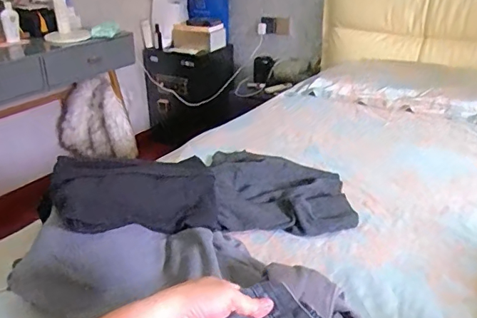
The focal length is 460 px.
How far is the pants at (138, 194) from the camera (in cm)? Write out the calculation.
Edge pixels: (39, 203), (215, 204)
Real span ≈ 37.7 cm
Apparent span = √((215 - 39)² + (204 - 203)²) = 176 px
Distance = focal length · real span / apparent span = 460 · 37.7 / 176 = 98.5 cm
